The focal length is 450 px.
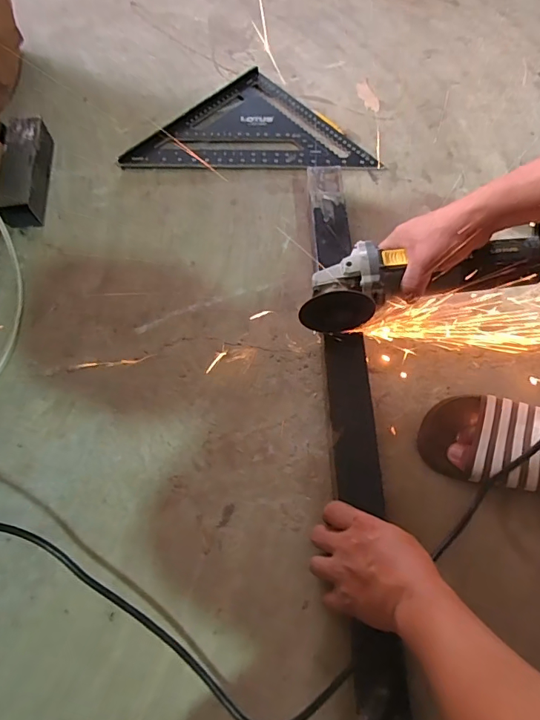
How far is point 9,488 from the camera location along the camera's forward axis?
54.8 centimetres

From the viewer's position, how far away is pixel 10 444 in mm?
563

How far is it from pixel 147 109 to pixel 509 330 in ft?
2.289

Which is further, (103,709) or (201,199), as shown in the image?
(201,199)

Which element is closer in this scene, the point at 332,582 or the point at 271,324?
the point at 332,582

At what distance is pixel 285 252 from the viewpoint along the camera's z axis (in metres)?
0.661

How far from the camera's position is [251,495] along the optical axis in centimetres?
53.8

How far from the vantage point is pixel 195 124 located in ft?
2.443

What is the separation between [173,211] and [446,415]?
50.1 centimetres

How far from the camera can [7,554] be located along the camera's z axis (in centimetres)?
52.2

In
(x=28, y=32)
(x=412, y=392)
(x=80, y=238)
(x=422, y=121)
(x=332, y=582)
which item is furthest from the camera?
(x=28, y=32)

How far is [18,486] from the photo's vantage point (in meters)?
0.549

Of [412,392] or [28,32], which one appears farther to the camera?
[28,32]

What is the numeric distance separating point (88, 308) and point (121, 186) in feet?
0.744

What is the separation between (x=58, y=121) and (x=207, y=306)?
0.461 meters

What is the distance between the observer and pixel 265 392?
0.582 m

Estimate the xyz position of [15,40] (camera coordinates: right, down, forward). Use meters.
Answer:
(-0.453, -0.569, 0.791)

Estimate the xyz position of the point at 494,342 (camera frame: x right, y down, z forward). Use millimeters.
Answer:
(297, -23, 585)

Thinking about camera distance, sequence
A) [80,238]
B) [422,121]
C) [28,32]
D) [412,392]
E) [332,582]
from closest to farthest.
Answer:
1. [332,582]
2. [412,392]
3. [80,238]
4. [422,121]
5. [28,32]

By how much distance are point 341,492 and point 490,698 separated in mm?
228

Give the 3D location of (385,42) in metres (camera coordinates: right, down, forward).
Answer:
(0.220, -0.605, 0.832)

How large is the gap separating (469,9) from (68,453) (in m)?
1.082

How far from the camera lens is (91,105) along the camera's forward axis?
0.780 metres
